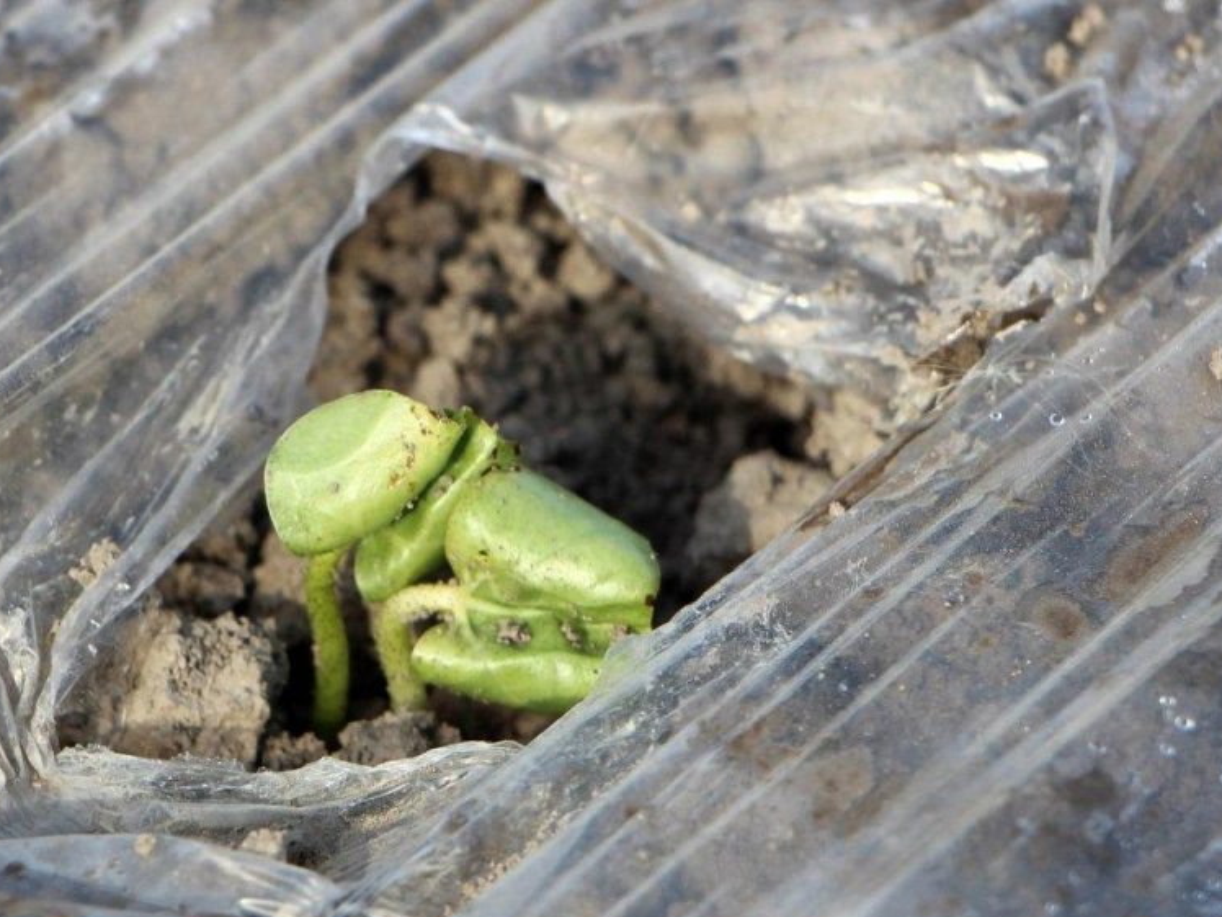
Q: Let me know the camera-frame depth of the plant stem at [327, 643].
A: 17.7 centimeters.
